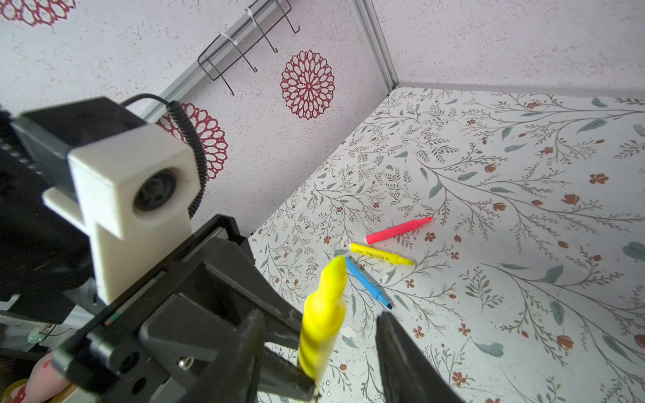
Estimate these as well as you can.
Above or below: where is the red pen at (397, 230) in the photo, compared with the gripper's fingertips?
In the photo, the red pen at (397, 230) is above the gripper's fingertips.
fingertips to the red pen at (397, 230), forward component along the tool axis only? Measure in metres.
Something like 0.266m.
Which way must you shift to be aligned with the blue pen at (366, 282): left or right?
Easy: right.
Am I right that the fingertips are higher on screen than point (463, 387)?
Yes.
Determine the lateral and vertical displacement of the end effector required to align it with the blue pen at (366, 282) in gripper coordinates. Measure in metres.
Move the gripper 0.080m right and 0.200m down.
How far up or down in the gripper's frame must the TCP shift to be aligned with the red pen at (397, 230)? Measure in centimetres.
Move 14.3cm down.
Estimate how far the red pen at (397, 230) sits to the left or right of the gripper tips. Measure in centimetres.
My estimate is 14.0cm right.
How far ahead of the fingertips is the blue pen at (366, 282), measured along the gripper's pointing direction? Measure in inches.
8.2in from the fingertips.
